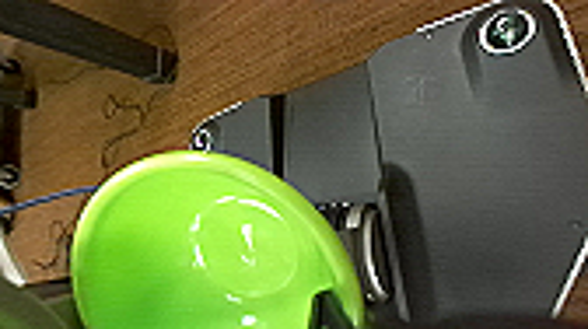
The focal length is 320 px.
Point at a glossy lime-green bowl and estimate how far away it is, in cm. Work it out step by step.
Pixel: (208, 250)
Opposite edges: (75, 239), (337, 239)
Span in pixels = 337 − 75 = 262 px
Real span ≈ 11.8 cm
Depth = focal length × real span ÷ span in pixels = 320 × 11.8 ÷ 262 = 14.4 cm
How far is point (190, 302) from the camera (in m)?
0.160
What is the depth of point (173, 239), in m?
0.158
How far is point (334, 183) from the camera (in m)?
0.518
